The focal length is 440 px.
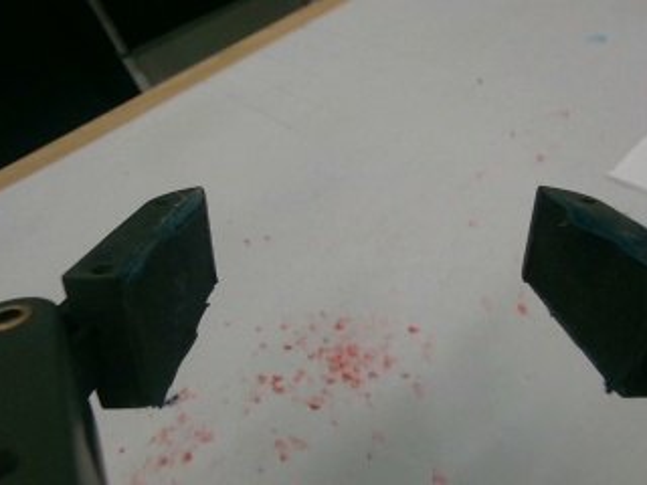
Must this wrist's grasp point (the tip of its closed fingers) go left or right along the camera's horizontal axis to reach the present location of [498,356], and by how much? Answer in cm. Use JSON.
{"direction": "right", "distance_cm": 5.5}

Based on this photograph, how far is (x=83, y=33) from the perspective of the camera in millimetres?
1253

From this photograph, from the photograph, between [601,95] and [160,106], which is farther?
[160,106]

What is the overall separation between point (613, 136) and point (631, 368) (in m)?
0.195

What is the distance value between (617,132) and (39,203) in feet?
1.220

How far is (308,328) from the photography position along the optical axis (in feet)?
0.632

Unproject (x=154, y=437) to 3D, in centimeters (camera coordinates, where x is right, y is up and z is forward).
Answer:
(-6.6, -7.7, 17.6)

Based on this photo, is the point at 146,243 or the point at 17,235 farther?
the point at 17,235

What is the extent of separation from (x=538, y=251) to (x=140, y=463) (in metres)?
0.162

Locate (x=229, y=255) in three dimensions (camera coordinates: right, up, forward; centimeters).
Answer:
(-4.9, -0.7, 23.6)

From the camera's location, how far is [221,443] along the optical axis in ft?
0.550

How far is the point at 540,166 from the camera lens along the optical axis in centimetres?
22.1

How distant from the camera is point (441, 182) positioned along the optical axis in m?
0.233

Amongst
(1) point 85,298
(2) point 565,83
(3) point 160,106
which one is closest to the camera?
(1) point 85,298

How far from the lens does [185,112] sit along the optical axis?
366 mm

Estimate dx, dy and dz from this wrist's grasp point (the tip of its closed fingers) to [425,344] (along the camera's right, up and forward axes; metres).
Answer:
(0.030, -0.045, 0.066)

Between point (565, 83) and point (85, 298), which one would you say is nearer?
point (85, 298)

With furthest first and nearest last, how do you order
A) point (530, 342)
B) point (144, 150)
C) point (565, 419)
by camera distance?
point (144, 150)
point (530, 342)
point (565, 419)

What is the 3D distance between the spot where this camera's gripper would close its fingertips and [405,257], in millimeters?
102

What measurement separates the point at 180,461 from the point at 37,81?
4.156 ft

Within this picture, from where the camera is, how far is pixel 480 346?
167mm

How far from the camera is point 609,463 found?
131 millimetres

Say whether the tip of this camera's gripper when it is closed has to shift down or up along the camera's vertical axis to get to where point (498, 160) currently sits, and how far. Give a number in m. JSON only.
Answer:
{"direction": "up", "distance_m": 0.040}

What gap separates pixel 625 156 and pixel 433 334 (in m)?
0.137

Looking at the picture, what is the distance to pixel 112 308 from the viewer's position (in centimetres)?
7.3

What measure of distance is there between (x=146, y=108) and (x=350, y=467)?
35.1 centimetres

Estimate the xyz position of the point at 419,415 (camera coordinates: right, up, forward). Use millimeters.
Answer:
(35, -62, 156)
